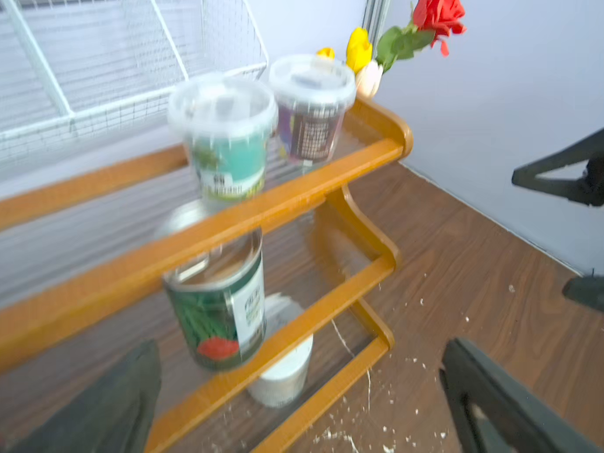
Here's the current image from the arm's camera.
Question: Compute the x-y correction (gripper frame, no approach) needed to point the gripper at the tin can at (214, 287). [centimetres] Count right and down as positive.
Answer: (-5.2, 4.8)

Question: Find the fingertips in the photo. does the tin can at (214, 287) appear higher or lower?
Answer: higher

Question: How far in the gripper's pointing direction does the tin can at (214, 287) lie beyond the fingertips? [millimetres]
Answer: 75

